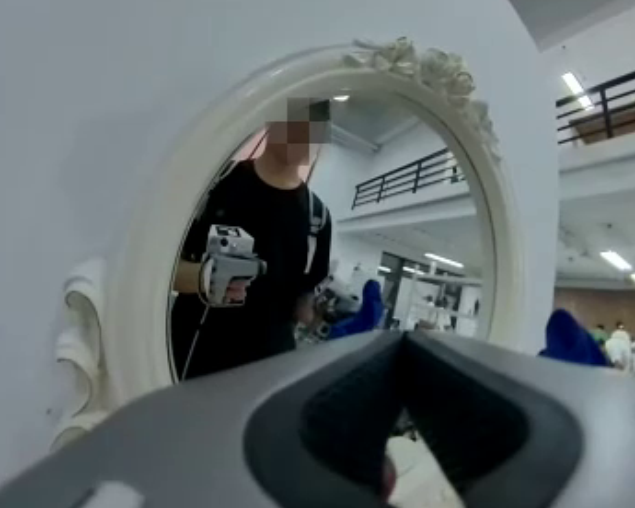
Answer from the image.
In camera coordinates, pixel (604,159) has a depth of 146 centimeters.
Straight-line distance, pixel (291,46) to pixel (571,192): 288 centimeters.
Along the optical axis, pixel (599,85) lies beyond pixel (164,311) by 130 centimeters.
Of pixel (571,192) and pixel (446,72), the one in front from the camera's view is pixel (446,72).
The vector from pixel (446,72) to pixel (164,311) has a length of 45 centimeters.
